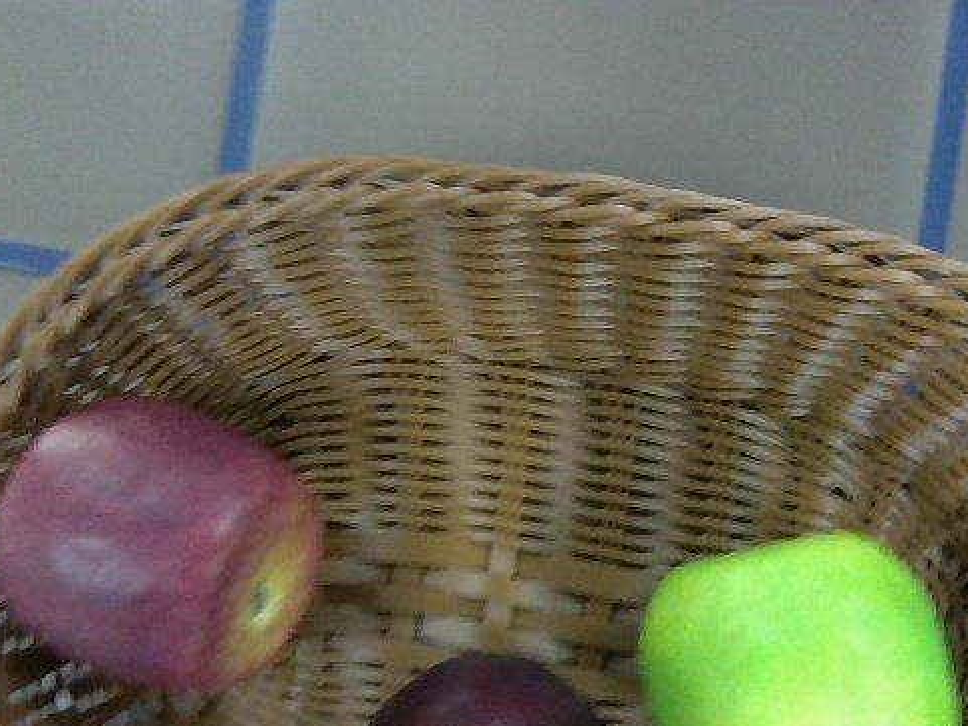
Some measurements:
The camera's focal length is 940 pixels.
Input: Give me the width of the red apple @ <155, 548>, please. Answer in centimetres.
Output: roughly 8.0 cm
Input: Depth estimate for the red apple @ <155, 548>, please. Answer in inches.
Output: roughly 9.0 in
